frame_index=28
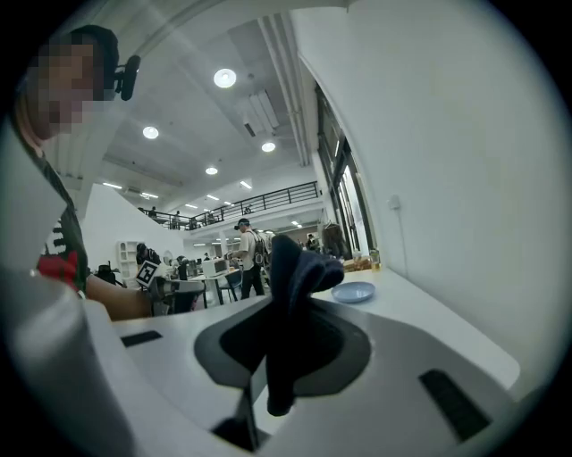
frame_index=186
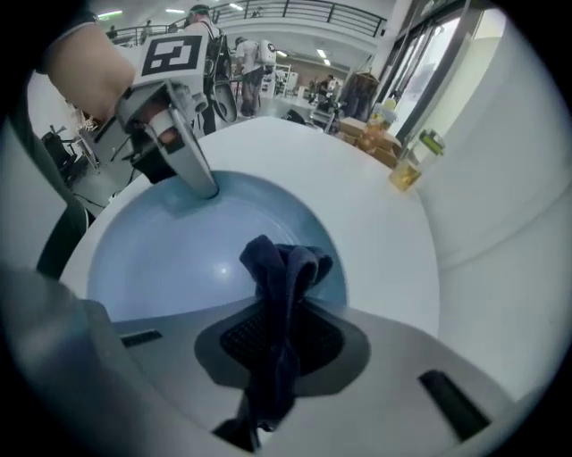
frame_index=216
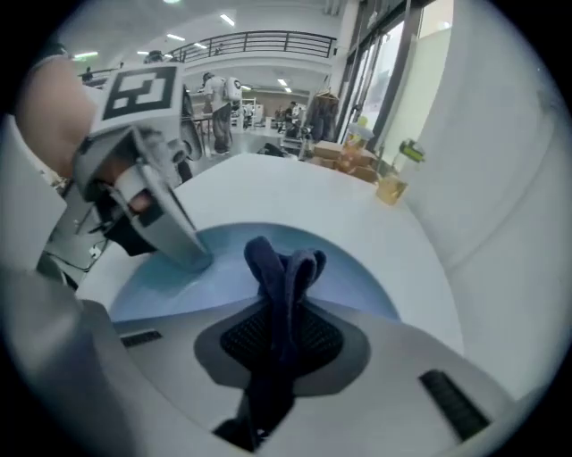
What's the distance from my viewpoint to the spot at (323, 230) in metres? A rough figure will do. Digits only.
0.2
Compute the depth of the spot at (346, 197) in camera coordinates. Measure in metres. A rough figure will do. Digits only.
0.3
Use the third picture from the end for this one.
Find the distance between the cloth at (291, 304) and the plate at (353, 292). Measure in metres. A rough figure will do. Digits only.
0.8
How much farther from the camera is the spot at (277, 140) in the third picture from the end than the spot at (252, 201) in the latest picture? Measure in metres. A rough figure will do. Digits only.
4.5
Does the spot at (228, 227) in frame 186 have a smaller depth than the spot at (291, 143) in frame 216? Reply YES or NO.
YES
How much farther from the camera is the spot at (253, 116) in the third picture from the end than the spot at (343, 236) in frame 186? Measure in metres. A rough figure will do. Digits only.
3.3
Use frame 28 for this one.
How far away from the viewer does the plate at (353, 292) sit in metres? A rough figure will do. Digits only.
0.7
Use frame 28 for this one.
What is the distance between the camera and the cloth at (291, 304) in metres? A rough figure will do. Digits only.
0.1
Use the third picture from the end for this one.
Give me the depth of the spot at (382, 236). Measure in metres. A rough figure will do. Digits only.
1.0
